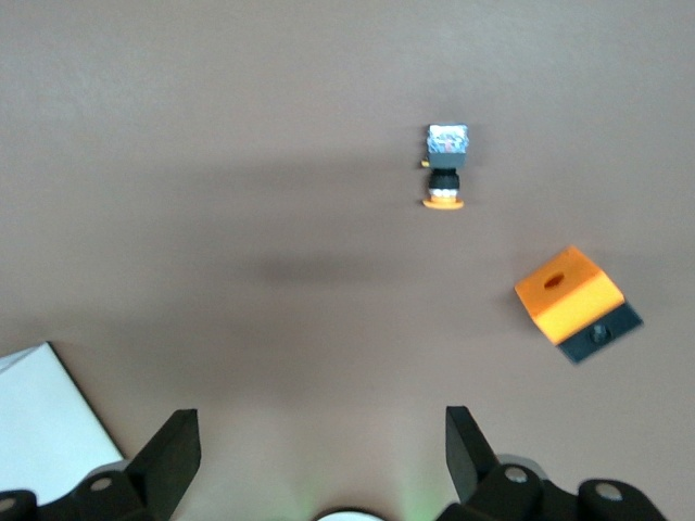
Question: Would you need to slide right to line up with the block at (x=568, y=293)? Write 1 for yes and 0 for no.
Answer: 1

Question: How much farther forward along the tool axis is the block at (x=568, y=293) than the fingertips?
Answer: 20.5 cm

Question: How big a vertical shift, in the tool frame, aims the gripper at the block at (x=568, y=293)?
Answer: up: 0.8 cm

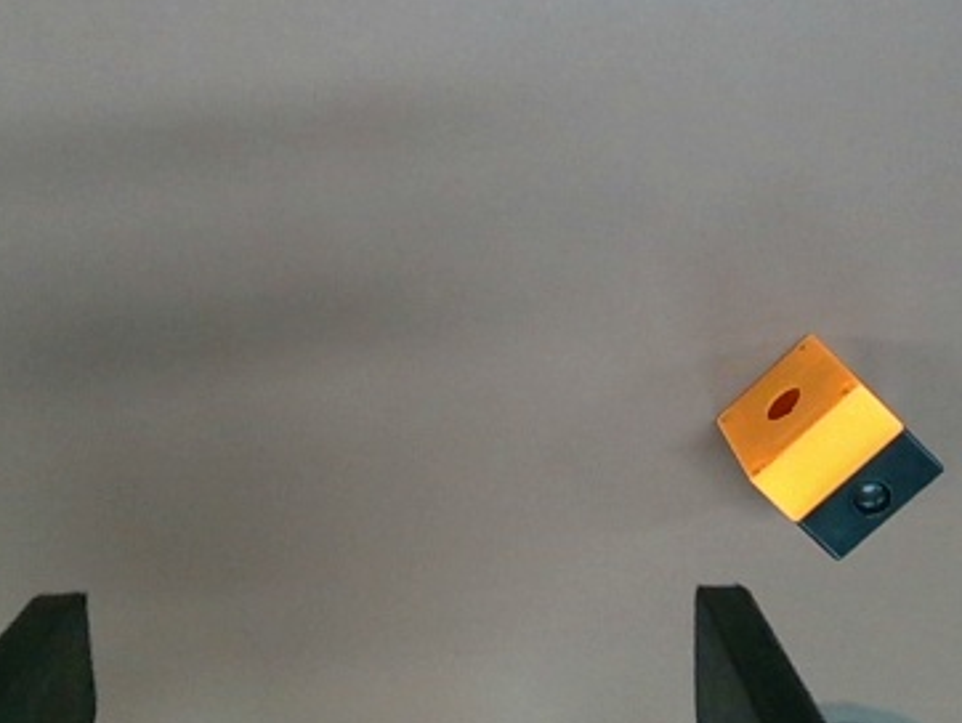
Question: Would you need to slide right to line up with the block at (x=822, y=447)? Write 1 for yes and 0 for no.
Answer: 1

Question: How much farther forward along the tool axis is the block at (x=822, y=447) than the fingertips?
Answer: 32.2 cm

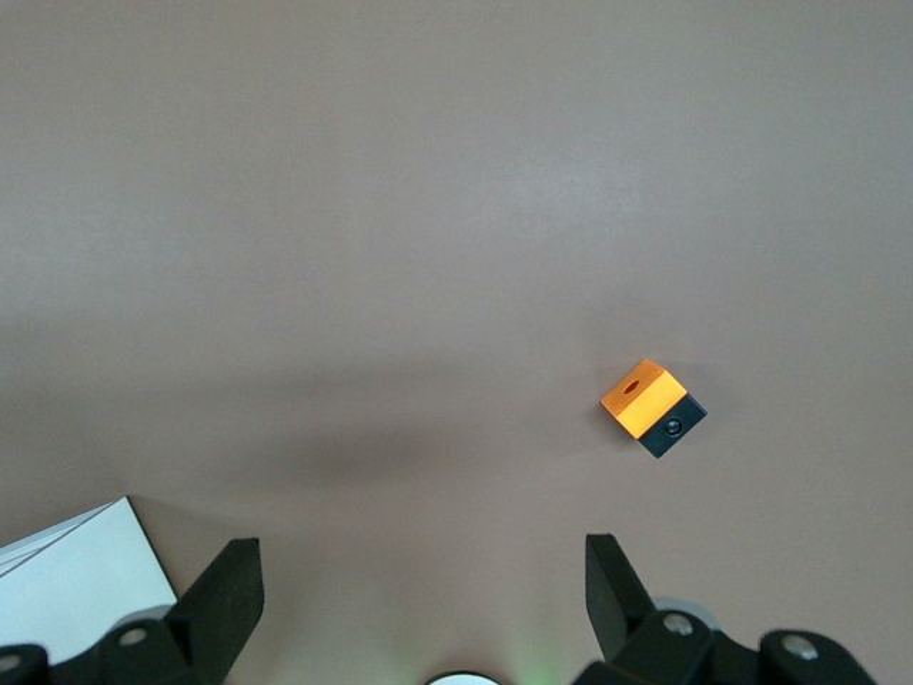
Question: Would you need to slide right to line up with the orange block at (x=648, y=391)? Write 1 for yes and 0 for no.
Answer: 1

Question: How much farther forward along the tool axis is the orange block at (x=648, y=391) than the fingertips?
Answer: 39.8 cm

